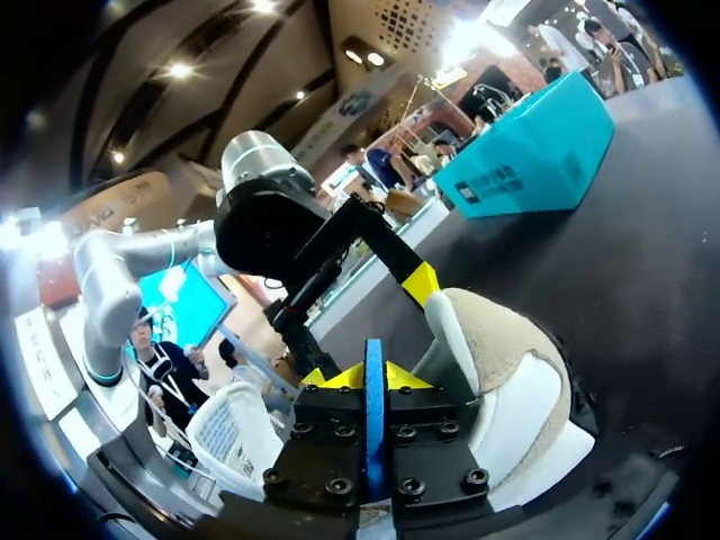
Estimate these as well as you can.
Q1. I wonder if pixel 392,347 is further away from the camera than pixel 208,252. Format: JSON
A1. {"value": false}

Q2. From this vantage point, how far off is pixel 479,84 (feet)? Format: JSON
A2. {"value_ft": 13.7}

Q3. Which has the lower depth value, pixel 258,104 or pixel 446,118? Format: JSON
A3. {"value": "pixel 258,104"}

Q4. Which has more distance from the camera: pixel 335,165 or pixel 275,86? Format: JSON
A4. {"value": "pixel 335,165"}

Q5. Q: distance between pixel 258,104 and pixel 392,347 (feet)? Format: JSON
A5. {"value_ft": 21.0}

